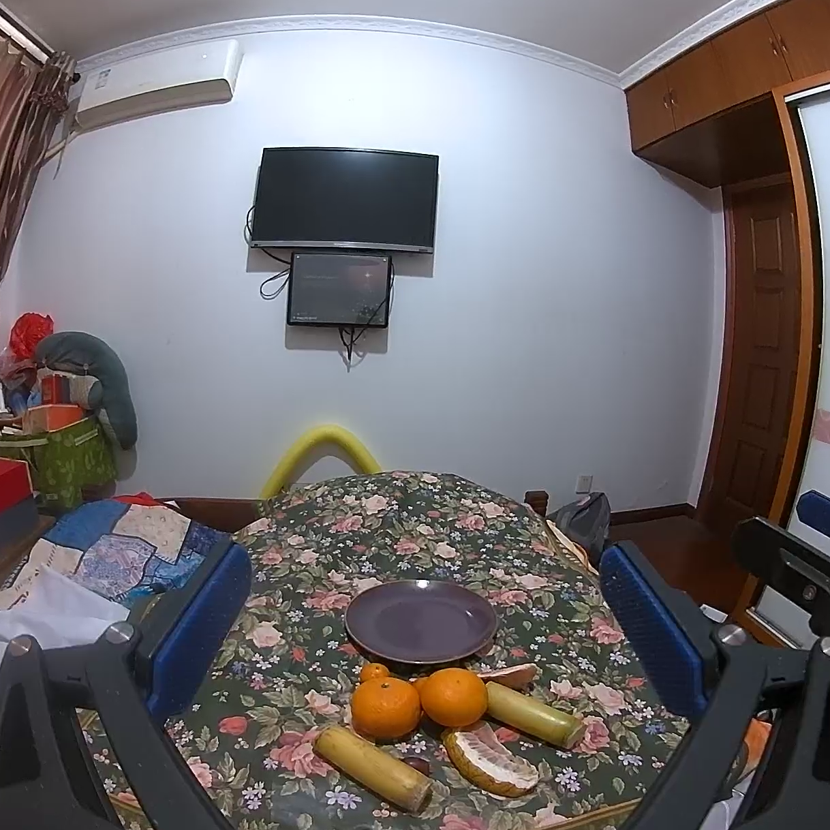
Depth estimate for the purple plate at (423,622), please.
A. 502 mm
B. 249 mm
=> A. 502 mm
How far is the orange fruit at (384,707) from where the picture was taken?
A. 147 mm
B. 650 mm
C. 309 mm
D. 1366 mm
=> C. 309 mm
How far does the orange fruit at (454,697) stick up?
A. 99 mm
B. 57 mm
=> B. 57 mm
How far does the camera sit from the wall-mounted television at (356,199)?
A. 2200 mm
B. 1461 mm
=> B. 1461 mm
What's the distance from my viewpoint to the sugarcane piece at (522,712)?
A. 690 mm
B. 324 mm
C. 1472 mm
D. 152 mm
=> B. 324 mm
